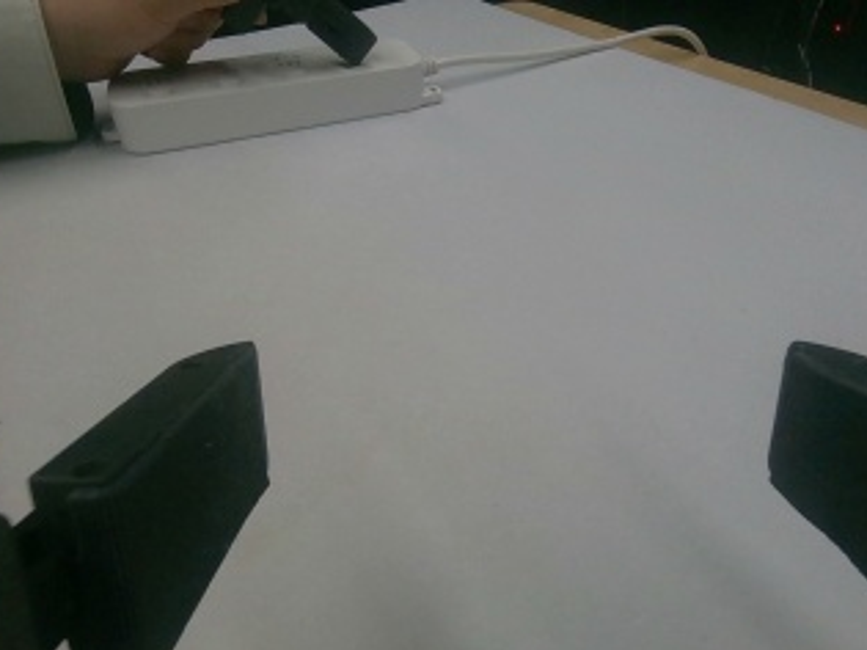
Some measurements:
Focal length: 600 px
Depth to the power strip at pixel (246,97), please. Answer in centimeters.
Approx. 38 centimeters.
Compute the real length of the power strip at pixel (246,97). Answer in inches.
Approx. 8 inches.
